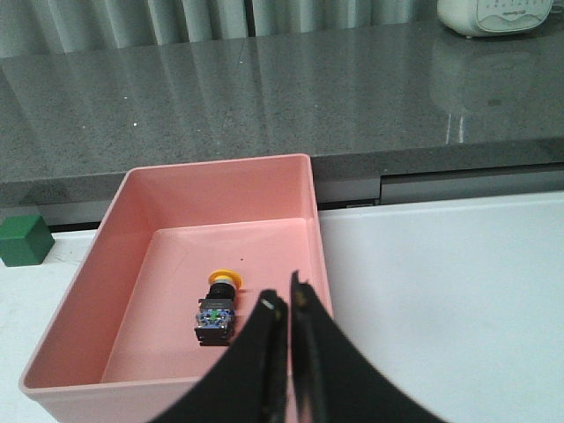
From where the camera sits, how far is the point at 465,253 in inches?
20.96

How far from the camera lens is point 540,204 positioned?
59.4 centimetres

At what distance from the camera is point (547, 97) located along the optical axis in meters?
0.654

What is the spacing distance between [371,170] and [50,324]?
16.22 inches

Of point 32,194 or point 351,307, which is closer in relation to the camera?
point 351,307

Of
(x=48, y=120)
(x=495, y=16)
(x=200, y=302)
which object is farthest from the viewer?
(x=495, y=16)

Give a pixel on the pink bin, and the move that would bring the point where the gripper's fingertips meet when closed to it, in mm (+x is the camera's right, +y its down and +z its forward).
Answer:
[78, 291], offset (-191, 52, 294)

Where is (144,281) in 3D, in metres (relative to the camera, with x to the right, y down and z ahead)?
(-0.165, 0.099, 0.537)

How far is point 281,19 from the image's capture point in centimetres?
108.9

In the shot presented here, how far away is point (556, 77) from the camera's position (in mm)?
708

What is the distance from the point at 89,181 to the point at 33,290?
5.99 inches

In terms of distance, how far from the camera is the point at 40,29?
44.20 inches

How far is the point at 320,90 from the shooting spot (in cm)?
75.7

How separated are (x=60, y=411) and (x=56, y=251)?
12.59 inches

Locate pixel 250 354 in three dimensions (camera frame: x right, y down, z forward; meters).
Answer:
(-0.005, 0.028, 0.081)

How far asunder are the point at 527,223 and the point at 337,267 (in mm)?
257

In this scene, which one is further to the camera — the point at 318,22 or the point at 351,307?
the point at 318,22

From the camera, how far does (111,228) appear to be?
1.605 feet

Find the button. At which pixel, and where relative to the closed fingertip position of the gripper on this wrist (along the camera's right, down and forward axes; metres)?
(218, 306), offset (-0.066, 0.078, 0.338)
